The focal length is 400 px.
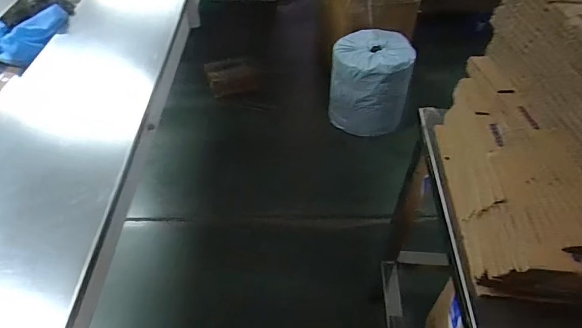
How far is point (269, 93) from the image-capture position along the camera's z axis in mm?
2235

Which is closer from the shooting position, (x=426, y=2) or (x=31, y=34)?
(x=31, y=34)

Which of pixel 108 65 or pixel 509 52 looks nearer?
pixel 509 52

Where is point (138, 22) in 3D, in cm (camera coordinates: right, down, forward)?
(-34.1, -31.6, 90.1)

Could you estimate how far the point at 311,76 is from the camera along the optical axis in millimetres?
2062

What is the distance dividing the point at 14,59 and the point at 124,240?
798mm

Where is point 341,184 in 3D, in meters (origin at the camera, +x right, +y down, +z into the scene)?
(0.256, 0.107, 2.063)

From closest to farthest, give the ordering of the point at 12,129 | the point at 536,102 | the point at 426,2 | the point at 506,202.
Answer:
1. the point at 506,202
2. the point at 536,102
3. the point at 12,129
4. the point at 426,2

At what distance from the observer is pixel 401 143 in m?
1.94

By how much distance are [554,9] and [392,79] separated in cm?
121.7

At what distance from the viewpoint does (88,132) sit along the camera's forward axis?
0.70 meters

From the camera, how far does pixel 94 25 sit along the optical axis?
0.86 meters

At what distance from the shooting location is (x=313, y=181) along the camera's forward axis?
2.13 metres

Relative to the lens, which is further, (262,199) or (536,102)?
(262,199)

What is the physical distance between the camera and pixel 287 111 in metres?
2.20

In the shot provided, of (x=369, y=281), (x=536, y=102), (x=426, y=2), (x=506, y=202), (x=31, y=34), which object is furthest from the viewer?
(x=426, y=2)

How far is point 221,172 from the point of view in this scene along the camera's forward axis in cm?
235.4

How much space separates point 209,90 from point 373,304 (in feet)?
4.84

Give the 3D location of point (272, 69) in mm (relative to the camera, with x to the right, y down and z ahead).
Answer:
(-101, -525, 2240)

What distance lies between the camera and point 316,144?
83.25 inches

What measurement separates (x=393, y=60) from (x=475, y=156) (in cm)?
114.8

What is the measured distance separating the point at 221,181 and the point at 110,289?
1.07 metres

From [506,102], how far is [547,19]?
112 mm
